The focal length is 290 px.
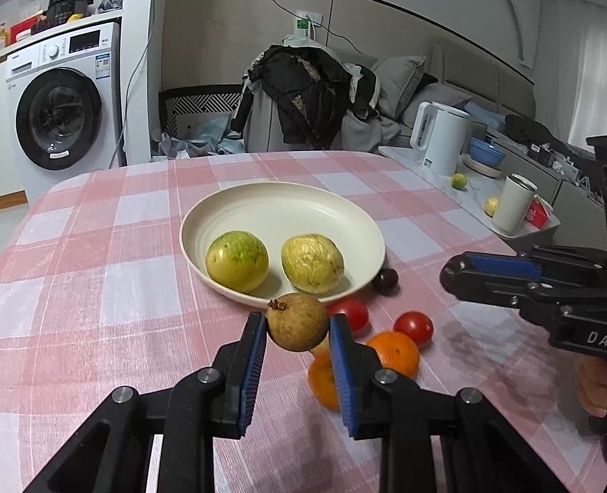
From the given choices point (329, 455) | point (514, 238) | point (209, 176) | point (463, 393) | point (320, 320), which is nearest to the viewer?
point (463, 393)

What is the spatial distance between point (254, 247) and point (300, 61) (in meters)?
1.48

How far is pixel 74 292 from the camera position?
0.25 metres

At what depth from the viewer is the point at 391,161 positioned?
0.73m

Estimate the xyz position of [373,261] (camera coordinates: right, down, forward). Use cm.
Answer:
(8.0, 1.7, 32.3)

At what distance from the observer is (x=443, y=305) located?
1.008ft

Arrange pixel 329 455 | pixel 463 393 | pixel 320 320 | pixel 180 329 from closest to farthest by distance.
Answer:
pixel 463 393 → pixel 320 320 → pixel 329 455 → pixel 180 329

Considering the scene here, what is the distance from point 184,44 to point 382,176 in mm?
1820

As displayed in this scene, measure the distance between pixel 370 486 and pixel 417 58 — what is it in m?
2.19

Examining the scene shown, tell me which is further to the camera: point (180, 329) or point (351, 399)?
point (180, 329)

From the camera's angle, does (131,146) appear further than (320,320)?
Yes

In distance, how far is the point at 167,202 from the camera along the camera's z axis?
41.9 cm

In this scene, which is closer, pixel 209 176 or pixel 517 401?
pixel 517 401

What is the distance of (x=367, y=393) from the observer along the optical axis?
0.243 ft

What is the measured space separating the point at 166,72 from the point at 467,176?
78.65 inches

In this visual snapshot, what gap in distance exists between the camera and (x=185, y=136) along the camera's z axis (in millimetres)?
1996

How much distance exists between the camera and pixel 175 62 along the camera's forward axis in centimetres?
156.2

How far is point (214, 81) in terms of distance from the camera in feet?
5.78

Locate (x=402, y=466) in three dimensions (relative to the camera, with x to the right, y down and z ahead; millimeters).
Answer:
(21, 47, 45)

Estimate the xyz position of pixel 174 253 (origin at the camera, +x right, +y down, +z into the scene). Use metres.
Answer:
(-0.159, 0.009, 0.328)

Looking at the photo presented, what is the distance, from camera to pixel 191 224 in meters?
0.34

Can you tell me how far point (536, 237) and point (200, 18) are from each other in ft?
7.48

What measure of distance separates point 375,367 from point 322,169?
0.55 metres
